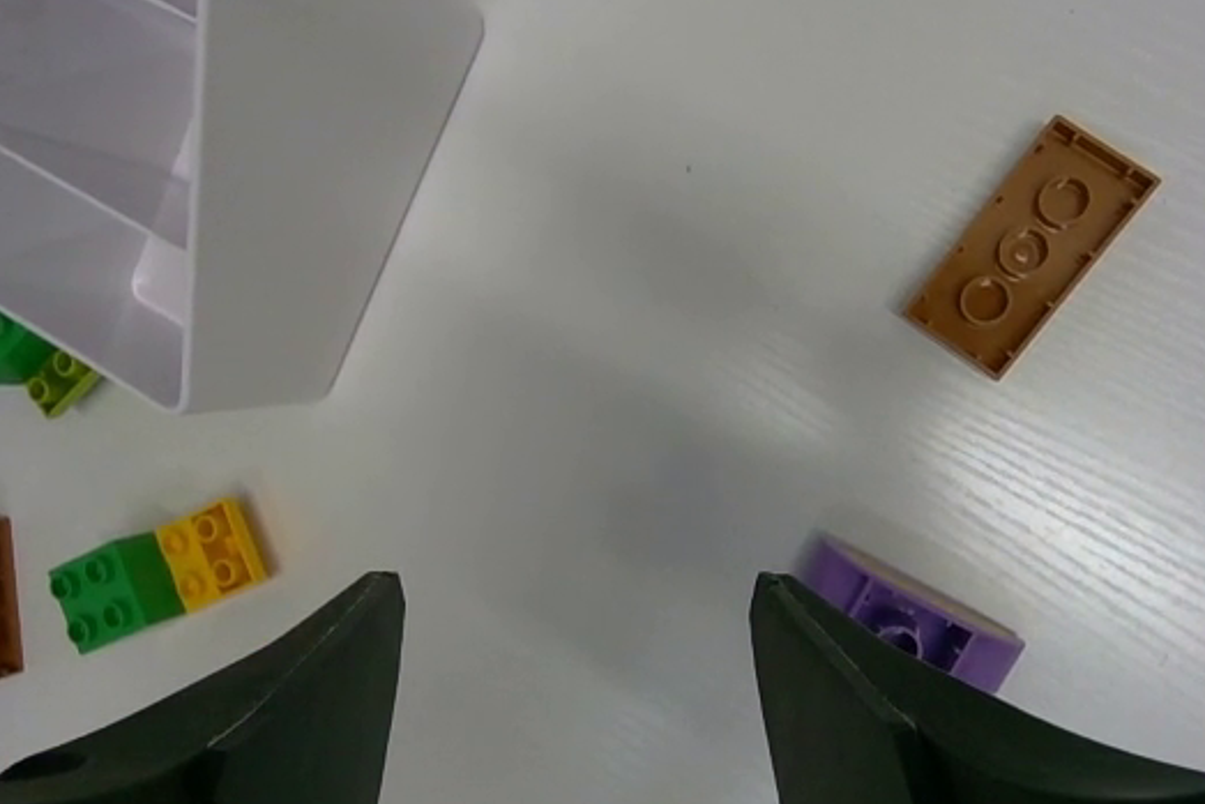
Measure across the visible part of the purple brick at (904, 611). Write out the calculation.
True span ~ 6.4 cm
Edges: (802, 555), (1010, 669)
Span in pixels = sqrt((1010 - 802)**2 + (669 - 555)**2) = 237 px
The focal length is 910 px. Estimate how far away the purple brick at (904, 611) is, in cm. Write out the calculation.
Distance from the camera = focal length * true span / span in pixels = 910 * 6.4 / 237 = 24.6 cm
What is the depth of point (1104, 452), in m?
0.25
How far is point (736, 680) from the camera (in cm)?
28.1
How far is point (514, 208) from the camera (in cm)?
28.8
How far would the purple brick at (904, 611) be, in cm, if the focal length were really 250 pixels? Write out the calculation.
Distance from the camera = focal length * true span / span in pixels = 250 * 6.4 / 237 = 6.8 cm
